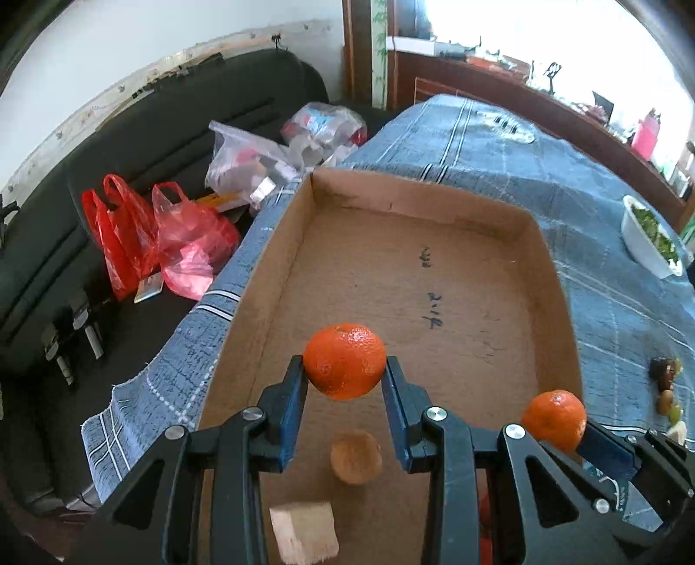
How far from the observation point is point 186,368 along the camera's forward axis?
0.143 meters

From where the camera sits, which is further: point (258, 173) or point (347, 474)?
point (258, 173)

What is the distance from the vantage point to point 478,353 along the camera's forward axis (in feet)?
0.516

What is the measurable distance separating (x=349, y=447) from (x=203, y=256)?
52.4cm

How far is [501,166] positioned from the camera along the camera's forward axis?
0.968 feet

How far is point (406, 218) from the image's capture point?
0.222 m

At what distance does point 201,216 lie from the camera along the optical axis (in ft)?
1.797

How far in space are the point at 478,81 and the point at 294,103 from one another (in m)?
0.677

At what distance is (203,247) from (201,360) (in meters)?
0.450

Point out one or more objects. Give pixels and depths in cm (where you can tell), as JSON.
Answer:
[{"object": "pale cube", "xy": [303, 537]}, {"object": "shallow cardboard box", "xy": [434, 243], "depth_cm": 20.8}, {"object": "tan round fruit", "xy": [356, 456], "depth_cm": 10.9}]

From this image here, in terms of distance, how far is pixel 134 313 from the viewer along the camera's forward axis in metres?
0.576

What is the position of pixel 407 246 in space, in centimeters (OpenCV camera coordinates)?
(4.9, -3.7, 20.5)

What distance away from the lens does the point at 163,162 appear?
63.5 centimetres

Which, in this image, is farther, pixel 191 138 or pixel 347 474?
pixel 191 138

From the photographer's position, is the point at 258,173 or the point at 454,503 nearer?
the point at 454,503

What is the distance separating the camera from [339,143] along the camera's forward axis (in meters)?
0.722

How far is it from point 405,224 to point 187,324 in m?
0.190

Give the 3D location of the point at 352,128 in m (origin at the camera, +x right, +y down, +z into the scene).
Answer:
(0.023, -0.512, 0.719)
